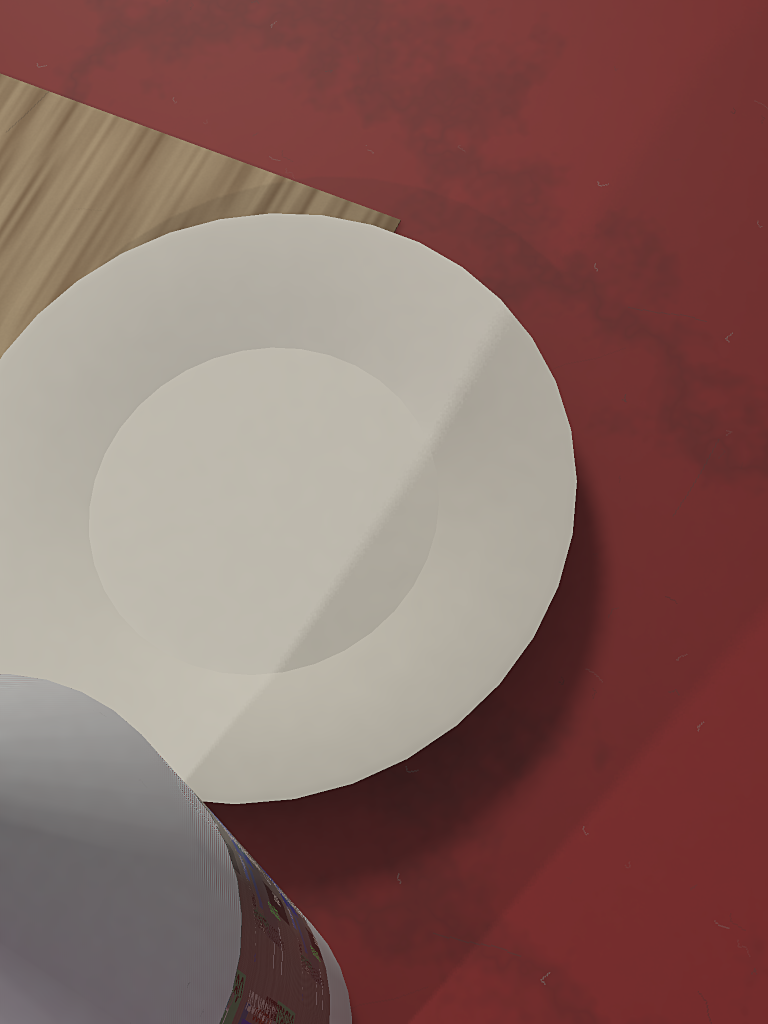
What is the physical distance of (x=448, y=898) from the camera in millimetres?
458

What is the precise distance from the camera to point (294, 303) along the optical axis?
52.1cm

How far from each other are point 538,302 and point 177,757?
6.83 inches

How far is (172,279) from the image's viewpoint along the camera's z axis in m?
0.52

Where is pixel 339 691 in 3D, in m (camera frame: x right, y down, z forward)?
(-0.012, 0.049, 0.472)

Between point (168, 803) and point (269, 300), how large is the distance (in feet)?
0.87

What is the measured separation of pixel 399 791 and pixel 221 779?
0.158 feet

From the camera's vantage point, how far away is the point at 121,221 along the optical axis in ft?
1.81

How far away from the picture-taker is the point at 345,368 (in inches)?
20.33

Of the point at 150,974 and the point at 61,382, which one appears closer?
the point at 150,974

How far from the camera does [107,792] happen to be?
0.872ft

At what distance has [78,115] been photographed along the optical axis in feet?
1.86

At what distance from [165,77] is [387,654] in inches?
8.55

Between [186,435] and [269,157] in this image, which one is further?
[269,157]

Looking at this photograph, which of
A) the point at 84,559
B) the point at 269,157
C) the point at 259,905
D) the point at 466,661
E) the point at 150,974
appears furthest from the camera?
the point at 269,157

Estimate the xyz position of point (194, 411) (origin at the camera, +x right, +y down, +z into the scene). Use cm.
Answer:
(-5.6, -3.0, 51.7)

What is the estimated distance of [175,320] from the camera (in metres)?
0.52
